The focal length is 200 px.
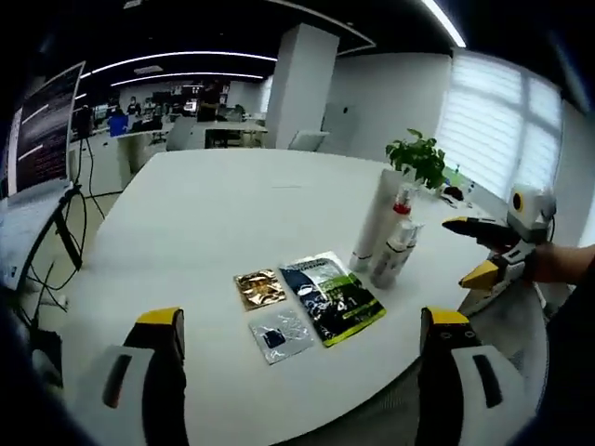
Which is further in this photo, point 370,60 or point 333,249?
point 370,60

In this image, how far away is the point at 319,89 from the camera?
102.14 inches

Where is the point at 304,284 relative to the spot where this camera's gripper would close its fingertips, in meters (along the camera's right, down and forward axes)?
(0.006, 0.045, 0.168)

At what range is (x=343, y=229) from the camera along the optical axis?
18.49 inches

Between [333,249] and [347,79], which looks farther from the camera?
[347,79]

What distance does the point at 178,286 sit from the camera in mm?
241

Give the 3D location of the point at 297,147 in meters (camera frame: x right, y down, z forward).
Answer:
(-0.036, -0.542, 1.346)

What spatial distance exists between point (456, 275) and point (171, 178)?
0.907 meters

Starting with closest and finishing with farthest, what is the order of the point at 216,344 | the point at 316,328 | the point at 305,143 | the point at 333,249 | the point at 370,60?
1. the point at 216,344
2. the point at 316,328
3. the point at 333,249
4. the point at 305,143
5. the point at 370,60

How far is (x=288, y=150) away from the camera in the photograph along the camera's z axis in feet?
3.843

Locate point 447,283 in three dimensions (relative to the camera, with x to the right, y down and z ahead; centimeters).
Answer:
(33.1, 13.9, 34.0)

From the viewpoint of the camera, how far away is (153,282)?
23.0 cm

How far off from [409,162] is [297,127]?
234.7 cm

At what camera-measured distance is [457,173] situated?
130.9cm

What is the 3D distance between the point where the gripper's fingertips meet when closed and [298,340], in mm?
132

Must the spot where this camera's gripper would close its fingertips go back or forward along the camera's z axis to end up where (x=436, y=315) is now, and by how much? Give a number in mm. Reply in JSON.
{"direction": "back", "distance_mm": 42}

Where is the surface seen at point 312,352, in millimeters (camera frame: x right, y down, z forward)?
(13, 159, 202)

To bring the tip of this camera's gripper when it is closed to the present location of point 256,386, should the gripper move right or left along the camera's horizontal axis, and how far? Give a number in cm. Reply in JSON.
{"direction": "left", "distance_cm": 4.7}

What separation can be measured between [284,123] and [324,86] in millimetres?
941

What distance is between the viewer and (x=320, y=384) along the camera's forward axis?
16.5cm

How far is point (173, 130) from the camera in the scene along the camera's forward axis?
5.365 ft

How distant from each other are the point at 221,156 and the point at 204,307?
2.641 ft

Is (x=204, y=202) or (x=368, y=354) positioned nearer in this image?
(x=368, y=354)

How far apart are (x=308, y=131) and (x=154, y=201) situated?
1101 millimetres

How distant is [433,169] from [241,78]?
6.254 m

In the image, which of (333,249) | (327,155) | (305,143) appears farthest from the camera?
(305,143)

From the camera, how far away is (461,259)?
440mm
